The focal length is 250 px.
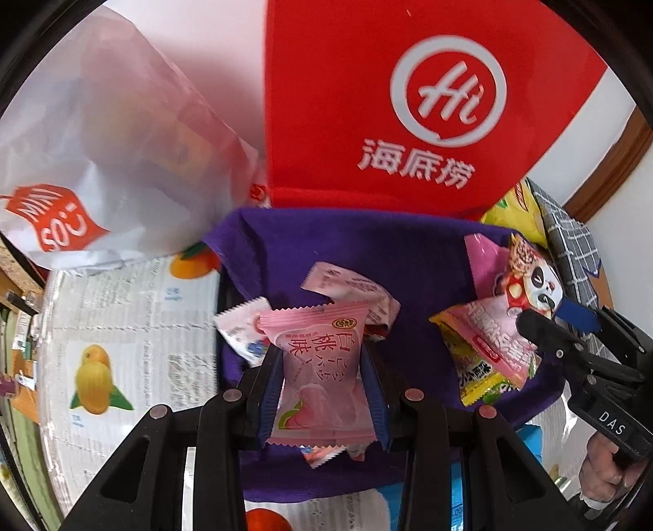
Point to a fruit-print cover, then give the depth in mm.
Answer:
(123, 326), 167 mm

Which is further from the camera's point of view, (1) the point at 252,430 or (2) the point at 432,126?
(2) the point at 432,126

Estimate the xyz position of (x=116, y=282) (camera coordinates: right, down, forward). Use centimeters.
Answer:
(-19.8, -0.2, 18.1)

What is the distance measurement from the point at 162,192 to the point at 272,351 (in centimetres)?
12.2

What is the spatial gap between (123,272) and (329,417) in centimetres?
22.4

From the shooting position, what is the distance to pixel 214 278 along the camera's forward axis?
0.20 m

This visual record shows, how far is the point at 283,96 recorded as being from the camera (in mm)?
112

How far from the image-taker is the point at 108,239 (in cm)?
13.1

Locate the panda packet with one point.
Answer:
(531, 282)

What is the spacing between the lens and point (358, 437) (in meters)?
0.10

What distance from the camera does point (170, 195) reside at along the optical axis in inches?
5.42

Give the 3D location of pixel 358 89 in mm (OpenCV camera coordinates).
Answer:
(21, -111, 110)

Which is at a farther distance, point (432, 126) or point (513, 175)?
point (513, 175)

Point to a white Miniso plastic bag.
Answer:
(101, 143)

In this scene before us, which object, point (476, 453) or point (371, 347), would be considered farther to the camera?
point (371, 347)

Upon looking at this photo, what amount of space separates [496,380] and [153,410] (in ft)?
0.73

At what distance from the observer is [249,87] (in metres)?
0.18

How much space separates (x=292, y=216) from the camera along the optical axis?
194mm

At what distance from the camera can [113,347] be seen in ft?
0.52

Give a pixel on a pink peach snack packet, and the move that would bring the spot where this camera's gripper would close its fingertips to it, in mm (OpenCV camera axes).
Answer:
[318,367], offset (-2, 3, -20)

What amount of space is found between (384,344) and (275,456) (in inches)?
4.71

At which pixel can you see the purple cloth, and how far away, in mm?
(346, 244), 218 mm
